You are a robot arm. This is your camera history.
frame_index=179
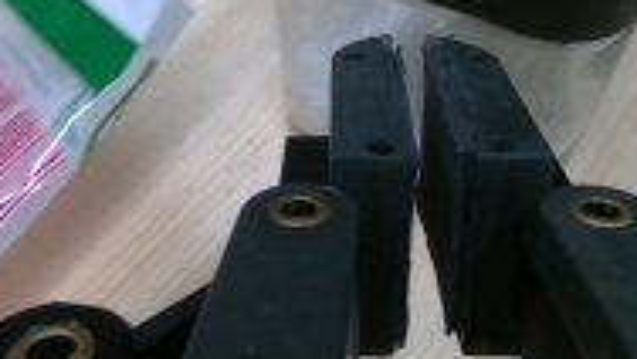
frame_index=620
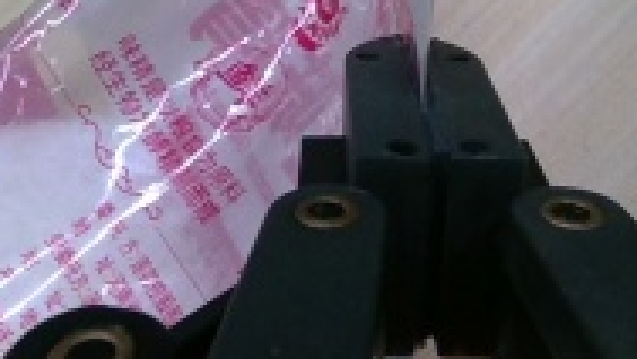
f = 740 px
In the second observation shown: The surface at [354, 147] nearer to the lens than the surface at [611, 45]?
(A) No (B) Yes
(B)
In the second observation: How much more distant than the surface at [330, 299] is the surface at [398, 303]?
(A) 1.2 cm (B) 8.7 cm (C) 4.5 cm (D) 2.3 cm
(D)
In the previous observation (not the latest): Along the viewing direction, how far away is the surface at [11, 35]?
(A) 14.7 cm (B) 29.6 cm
(A)
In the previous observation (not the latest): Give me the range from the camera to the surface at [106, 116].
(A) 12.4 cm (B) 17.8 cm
(A)
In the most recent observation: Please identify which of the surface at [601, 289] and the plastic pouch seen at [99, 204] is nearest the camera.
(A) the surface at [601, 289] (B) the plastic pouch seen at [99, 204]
(A)
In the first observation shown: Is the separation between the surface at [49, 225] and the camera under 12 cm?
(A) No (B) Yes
(A)
